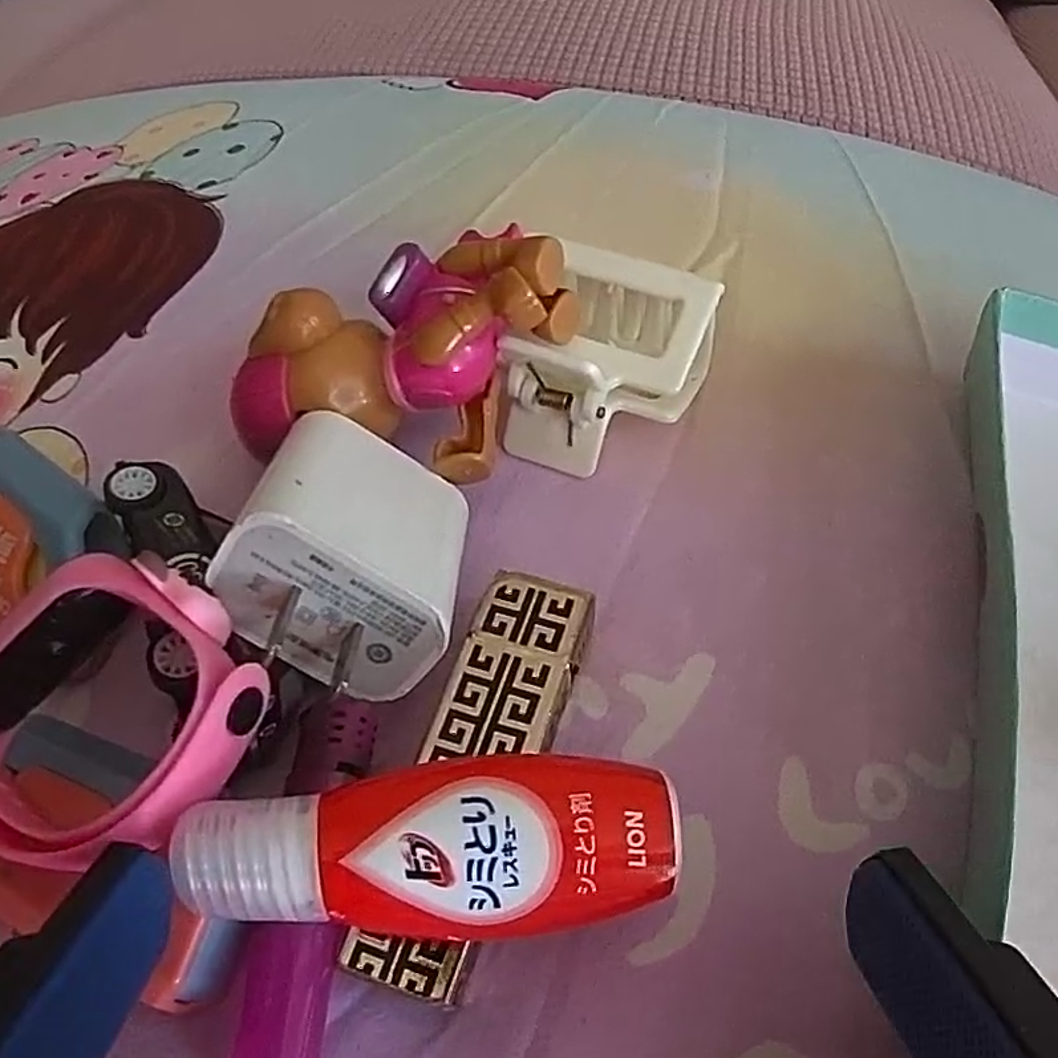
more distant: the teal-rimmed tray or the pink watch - the pink watch
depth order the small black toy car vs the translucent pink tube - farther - the small black toy car
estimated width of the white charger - 0.040 meters
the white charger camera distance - 0.130 meters
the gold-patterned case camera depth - 0.144 meters
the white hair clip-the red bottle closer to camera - the red bottle
